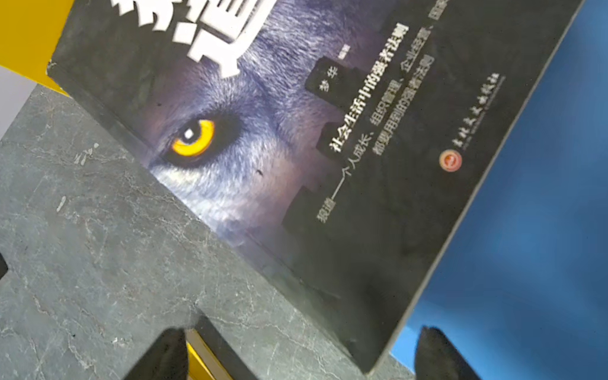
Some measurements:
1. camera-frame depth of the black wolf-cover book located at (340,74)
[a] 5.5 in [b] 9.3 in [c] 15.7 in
[a] 5.5 in
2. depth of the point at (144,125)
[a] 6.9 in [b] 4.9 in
[a] 6.9 in
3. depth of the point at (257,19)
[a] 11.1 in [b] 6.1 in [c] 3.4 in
[b] 6.1 in
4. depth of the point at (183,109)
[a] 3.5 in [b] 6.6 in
[b] 6.6 in
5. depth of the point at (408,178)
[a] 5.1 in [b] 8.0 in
[a] 5.1 in
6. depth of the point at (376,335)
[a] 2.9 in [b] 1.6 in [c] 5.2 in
[c] 5.2 in
